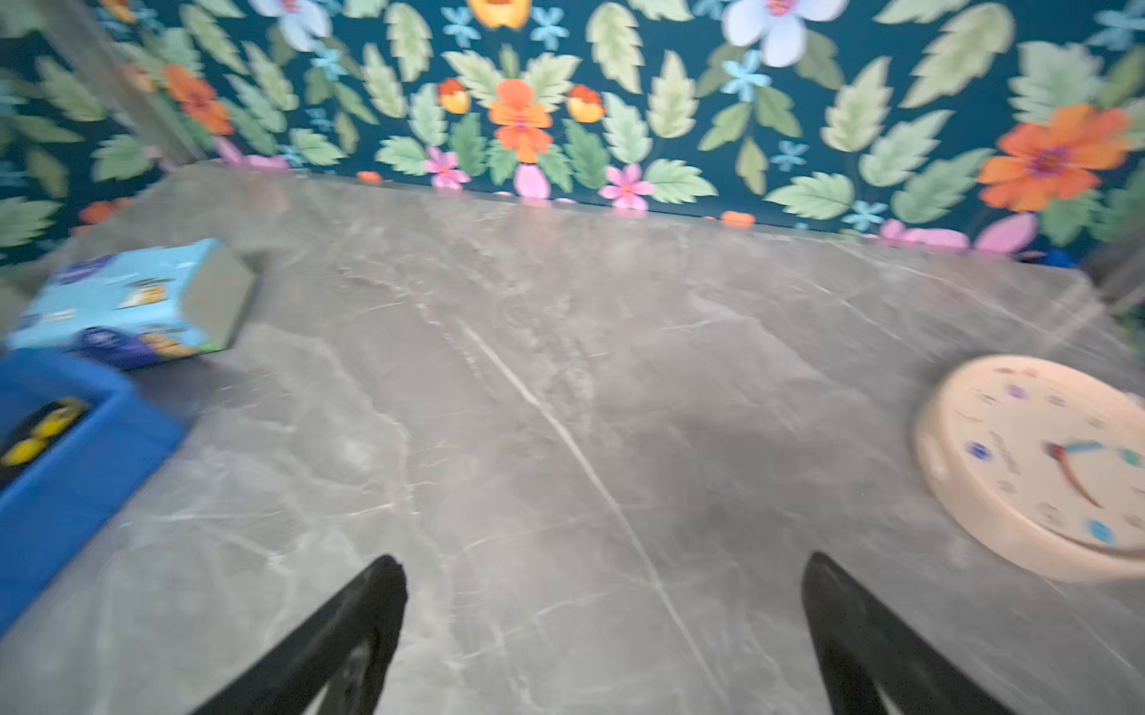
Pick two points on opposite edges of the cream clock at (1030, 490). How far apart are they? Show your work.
Real size ≈ 12.5 cm
Edge pixels: (1030, 357), (1030, 570)
Size in the image = 570 − 357 = 213 px
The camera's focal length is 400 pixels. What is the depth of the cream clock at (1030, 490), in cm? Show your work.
Distance from the camera = focal length × real size / size in the image = 400 × 12.5 / 213 = 23.5 cm
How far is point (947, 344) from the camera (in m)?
0.319
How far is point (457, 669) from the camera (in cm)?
22.2
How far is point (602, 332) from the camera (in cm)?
35.2
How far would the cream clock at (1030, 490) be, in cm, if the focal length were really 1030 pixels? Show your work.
Distance from the camera = focal length × real size / size in the image = 1030 × 12.5 / 213 = 60.4 cm
